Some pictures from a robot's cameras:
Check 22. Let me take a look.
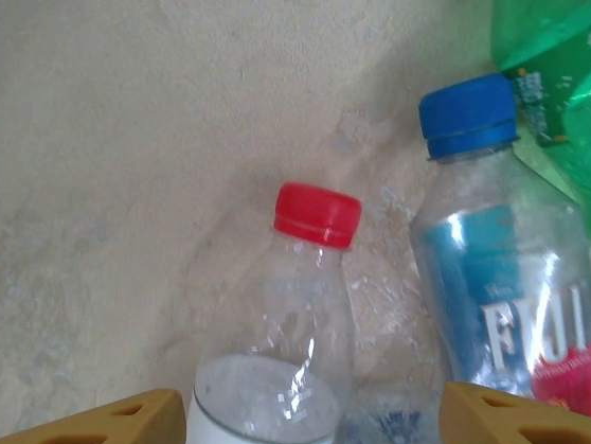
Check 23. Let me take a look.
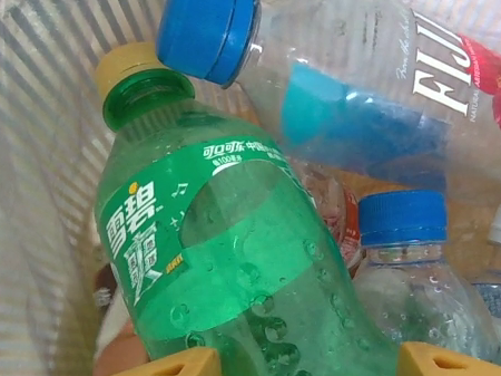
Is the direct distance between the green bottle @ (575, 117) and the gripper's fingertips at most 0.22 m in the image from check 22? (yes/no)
Yes.

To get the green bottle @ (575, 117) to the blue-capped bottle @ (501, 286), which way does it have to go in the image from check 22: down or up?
down

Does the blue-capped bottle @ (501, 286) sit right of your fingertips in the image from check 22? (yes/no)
Yes.

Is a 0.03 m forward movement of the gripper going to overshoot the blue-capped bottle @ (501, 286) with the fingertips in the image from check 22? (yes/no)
No.

